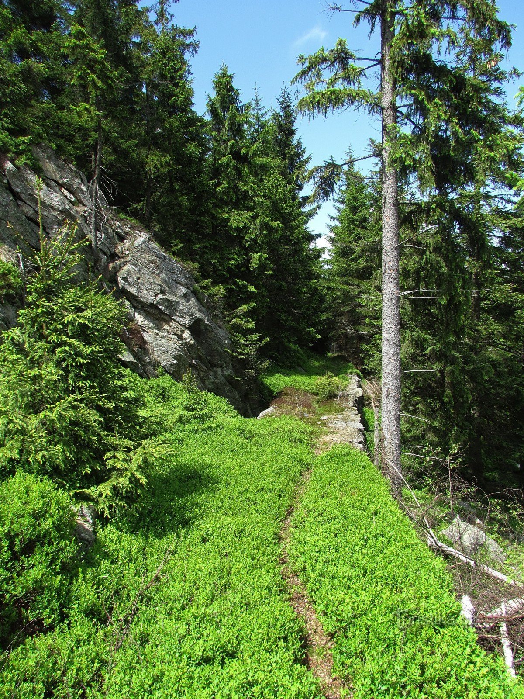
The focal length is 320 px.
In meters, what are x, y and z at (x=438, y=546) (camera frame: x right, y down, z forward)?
(2.94, 3.29, 5.40)

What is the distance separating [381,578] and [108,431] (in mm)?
4523

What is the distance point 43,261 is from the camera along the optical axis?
16.1 ft

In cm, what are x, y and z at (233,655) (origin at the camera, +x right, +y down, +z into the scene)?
(-30, 318, 337)

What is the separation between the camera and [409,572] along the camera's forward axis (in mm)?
4355

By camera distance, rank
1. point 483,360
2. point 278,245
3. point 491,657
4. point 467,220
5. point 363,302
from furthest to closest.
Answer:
1. point 278,245
2. point 363,302
3. point 483,360
4. point 467,220
5. point 491,657

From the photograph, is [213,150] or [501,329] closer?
[501,329]

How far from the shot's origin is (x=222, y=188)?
665 inches

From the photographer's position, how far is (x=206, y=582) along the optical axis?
4.12m

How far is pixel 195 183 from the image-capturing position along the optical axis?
54.4 feet

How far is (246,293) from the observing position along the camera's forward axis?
59.8 feet

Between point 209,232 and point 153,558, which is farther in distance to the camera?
point 209,232

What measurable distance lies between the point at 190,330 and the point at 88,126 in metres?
8.39

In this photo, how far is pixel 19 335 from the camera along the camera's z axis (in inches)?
185

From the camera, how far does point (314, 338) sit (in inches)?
989

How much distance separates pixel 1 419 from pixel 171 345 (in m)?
7.59

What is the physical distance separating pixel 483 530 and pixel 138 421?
792 cm

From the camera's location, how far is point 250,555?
15.7 feet

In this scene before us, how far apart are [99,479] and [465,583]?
18.4 feet

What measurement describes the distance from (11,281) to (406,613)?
9.40 meters

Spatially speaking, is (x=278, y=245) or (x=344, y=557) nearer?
(x=344, y=557)

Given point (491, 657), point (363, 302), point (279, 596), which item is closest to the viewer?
point (491, 657)

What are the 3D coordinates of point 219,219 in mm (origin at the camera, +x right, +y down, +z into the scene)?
(-2279, -6979, 17359)
